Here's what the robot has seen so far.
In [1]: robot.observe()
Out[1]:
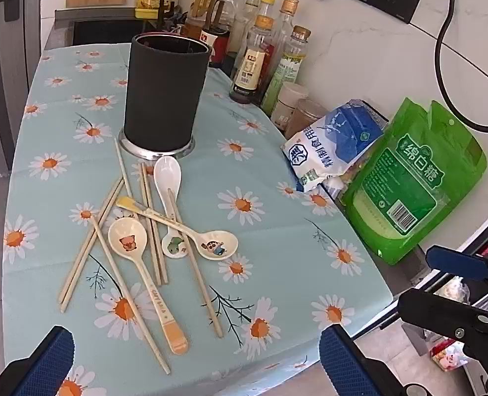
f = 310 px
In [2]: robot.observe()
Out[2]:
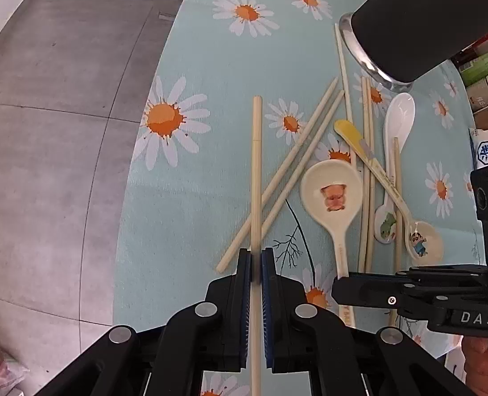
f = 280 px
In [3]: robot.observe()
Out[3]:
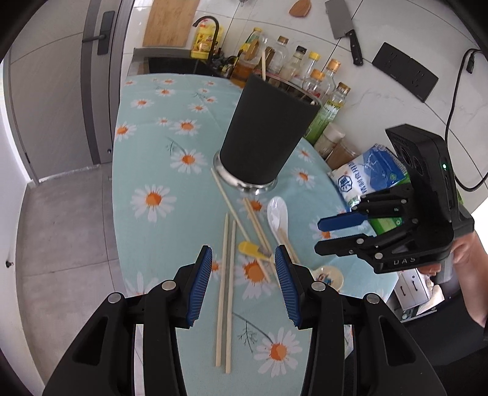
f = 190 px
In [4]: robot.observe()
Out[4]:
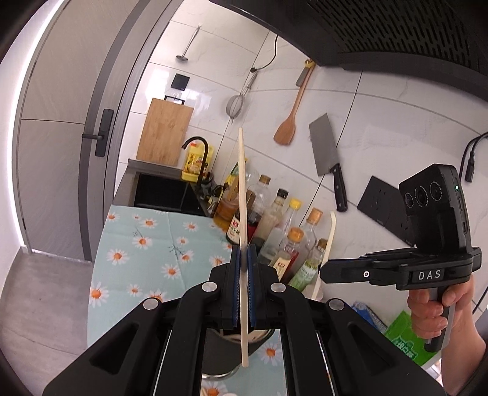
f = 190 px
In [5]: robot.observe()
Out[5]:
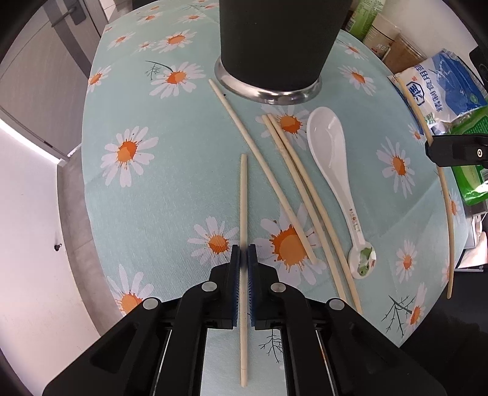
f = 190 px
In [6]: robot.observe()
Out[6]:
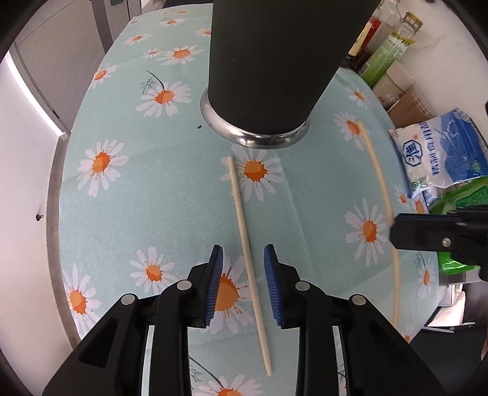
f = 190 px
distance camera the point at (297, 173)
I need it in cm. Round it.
17 centimeters
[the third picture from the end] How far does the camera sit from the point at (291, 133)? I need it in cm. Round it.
60 centimeters
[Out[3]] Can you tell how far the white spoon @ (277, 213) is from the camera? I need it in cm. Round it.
26 centimeters
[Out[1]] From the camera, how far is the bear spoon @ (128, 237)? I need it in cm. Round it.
31 centimeters
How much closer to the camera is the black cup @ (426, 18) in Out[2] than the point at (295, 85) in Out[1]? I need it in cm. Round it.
39 centimeters
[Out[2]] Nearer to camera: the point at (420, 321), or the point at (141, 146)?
the point at (141, 146)
